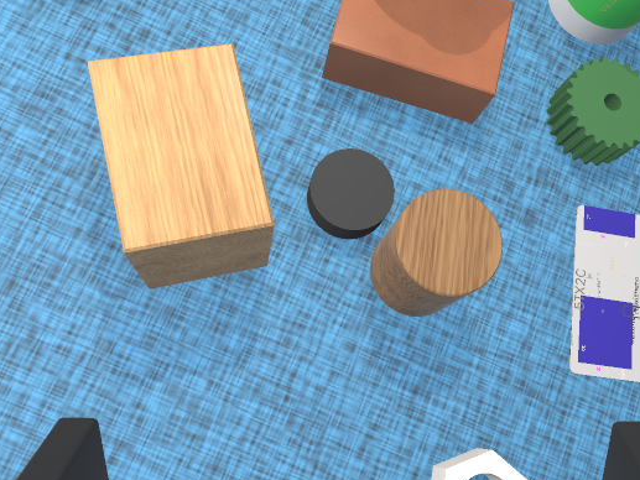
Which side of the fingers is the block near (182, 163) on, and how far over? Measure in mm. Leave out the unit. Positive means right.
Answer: -62
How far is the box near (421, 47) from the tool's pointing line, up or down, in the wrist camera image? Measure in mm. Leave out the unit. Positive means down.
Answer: -56
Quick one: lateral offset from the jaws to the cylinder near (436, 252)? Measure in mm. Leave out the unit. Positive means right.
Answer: 31
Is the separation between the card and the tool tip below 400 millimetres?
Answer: yes
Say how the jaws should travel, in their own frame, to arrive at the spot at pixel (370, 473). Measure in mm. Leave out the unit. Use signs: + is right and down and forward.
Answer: [6, 116, 136]
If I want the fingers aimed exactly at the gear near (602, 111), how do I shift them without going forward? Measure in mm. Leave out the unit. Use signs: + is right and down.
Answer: [120, -26]
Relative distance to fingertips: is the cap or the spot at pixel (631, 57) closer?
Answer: cap
